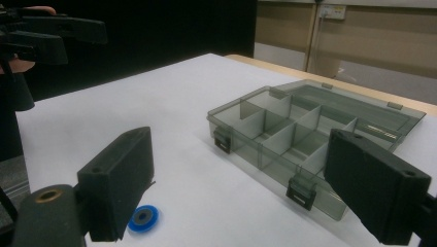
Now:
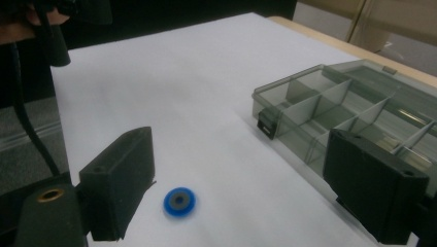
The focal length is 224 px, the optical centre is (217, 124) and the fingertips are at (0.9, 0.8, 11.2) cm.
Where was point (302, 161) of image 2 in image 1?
[256, 167]
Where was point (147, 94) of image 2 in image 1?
[113, 130]
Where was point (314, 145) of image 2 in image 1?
[261, 150]
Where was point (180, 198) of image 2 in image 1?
[143, 215]
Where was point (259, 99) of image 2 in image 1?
[213, 120]
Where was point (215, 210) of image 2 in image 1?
[178, 220]
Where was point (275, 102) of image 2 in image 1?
[230, 122]
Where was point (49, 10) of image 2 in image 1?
[11, 58]
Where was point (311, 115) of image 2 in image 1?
[263, 129]
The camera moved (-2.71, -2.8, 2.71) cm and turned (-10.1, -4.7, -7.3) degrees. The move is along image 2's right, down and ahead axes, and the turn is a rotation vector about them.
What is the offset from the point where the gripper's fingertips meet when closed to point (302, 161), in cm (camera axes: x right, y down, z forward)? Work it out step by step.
Same point in image 1: (256, 167)
Lens distortion: small
Without the rotation = (256, 167) rotated by (10.1, 4.7, 7.3) degrees = (271, 133)
Shift in x = 271 − 302 = -31 px
Pixels from centre = 271 − 217 = 54 px
Depth = (focal length × move right − pixels from centre × move ahead) ÷ shift = (224 × (-2.71) − 54 × 2.71) ÷ (-31) = (-607.04 − 146.34) ÷ (-31) = -753.38 ÷ (-31) = 24.3 cm
Right of the camera = (x − centre x) × depth ÷ focal length = (302 − 217) × 24.3 ÷ 224 = 9.2 cm
Down from the camera = (y − centre y) × depth ÷ focal length = (161 − 124) × 24.3 ÷ 224 = 4.0 cm
Offset = (right, down, depth) − fingertips = (9.2, 4.0, 24.3) − (0.9, 0.8, 11.2) = (8.3, 3.2, 13.1) cm
Between the fingers? no
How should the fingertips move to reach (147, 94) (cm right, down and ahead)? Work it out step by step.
Same point in image 1: (113, 130)
Lens distortion: small
Without the rotation = (113, 130) rotated by (10.1, 4.7, 7.3) degrees = (136, 79)
Shift in y = 79 − 94 = -15 px
Pixels from centre = 79 − 124 = -45 px
Depth = (focal length × move down − pixels from centre × move ahead) ÷ shift = (224 × (-2.8) − (-45) × 2.71) ÷ (-15) = (-627.2 − (-121.95)) ÷ (-15) = -505.25 ÷ (-15) = 33.7 cm
Right of the camera = (x − centre x) × depth ÷ focal length = (147 − 217) × 33.7 ÷ 224 = -10.5 cm
Down from the camera = (y − centre y) × depth ÷ focal length = (94 − 124) × 33.7 ÷ 224 = -4.5 cm
Offset = (right, down, depth) − fingertips = (-10.5, -4.5, 33.7) − (0.9, 0.8, 11.2) = (-11.4, -5.3, 22.5) cm
Between the fingers? no
